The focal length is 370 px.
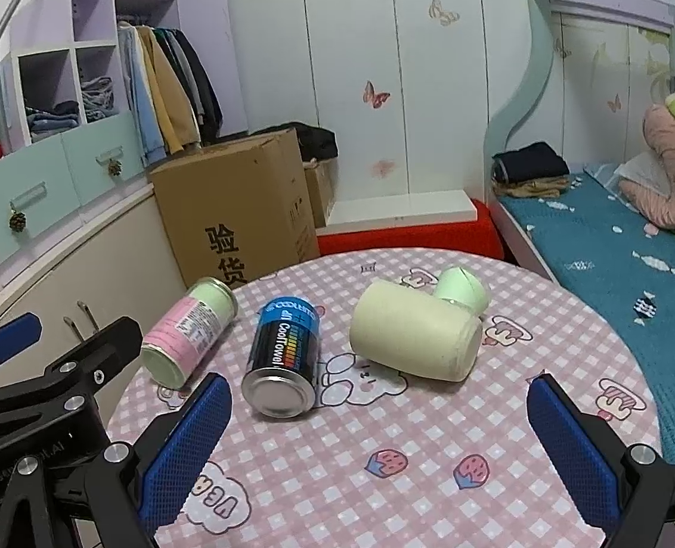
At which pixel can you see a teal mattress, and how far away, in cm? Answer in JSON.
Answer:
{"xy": [674, 290], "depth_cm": 70.1}

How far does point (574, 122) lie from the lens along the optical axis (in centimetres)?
142.1

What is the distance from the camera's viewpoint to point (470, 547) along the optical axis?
18.3 centimetres

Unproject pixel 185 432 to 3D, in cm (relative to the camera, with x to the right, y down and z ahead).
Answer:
(-4.0, 4.0, 8.3)

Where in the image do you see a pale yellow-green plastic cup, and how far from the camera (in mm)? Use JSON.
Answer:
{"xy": [417, 331], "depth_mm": 300}

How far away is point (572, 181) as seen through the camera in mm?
1466

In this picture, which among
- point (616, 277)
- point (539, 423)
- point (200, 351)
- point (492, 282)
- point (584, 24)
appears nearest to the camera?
point (539, 423)

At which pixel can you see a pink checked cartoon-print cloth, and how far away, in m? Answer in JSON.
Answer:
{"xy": [377, 512], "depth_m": 0.224}

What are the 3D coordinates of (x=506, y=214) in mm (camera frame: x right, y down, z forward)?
(675, -244, 1358)

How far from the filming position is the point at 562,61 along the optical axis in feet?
4.20

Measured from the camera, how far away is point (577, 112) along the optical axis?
1.39m

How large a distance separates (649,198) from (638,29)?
1000 millimetres

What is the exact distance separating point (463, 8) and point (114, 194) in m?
1.60

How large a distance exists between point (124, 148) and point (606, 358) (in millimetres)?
1396

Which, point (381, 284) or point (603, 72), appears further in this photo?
point (603, 72)

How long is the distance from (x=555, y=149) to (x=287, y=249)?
1380 mm

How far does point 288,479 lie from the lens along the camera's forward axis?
0.26m

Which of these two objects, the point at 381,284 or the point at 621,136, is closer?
the point at 381,284

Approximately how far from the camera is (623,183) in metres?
1.20

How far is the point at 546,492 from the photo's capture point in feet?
0.66

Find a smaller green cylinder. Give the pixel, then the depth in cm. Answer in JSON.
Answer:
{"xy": [464, 290], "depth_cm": 35.5}
